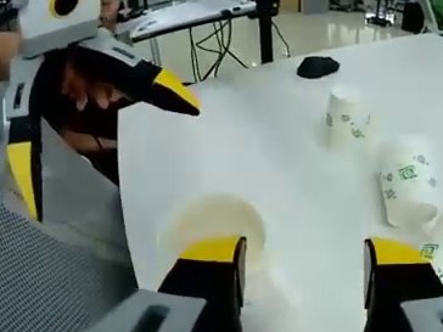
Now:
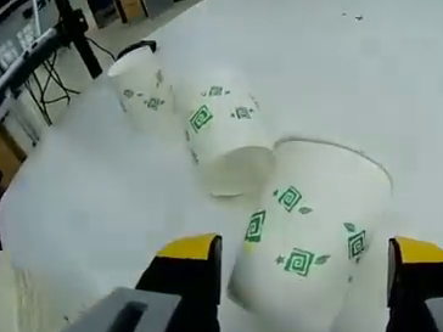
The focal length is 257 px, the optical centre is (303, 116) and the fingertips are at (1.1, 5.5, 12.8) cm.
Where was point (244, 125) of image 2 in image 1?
[432, 191]
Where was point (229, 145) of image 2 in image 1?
[421, 198]
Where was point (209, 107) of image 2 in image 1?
[416, 169]
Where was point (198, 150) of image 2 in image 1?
[398, 190]
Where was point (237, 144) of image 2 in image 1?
[425, 200]
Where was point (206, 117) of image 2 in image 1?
[412, 174]
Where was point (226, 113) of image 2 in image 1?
[425, 178]
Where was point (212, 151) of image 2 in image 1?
[408, 196]
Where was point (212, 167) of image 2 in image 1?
[401, 205]
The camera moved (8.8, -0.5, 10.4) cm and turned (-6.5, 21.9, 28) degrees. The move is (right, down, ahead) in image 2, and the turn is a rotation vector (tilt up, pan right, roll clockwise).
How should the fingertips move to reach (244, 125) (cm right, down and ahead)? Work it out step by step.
Match in image 1: (432, 191)
Lens distortion: too large to triangulate
Depth ≈ 16.1 cm
Right of the camera = (x - centre x) * depth / focal length = (244 - 303) * 16.1 / 257 = -3.7 cm
Down from the camera = (y - centre y) * depth / focal length = (125 - 116) * 16.1 / 257 = 0.6 cm
From the fingertips = (right, down, depth) - fingertips = (-3.7, 0.6, 16.1) - (1.1, 5.5, 12.8) = (-4.8, -4.9, 3.3) cm
Between the fingers? no
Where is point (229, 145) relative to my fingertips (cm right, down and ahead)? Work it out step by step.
Match in image 1: (421, 198)
Lens distortion: too large to triangulate
Depth ≈ 15.1 cm
Right of the camera ≈ -4.5 cm
Down from the camera ≈ 1.8 cm
From the fingertips = (right, down, depth) - fingertips = (-4.5, 1.8, 15.1) - (1.1, 5.5, 12.8) = (-5.6, -3.7, 2.3) cm
Between the fingers? no
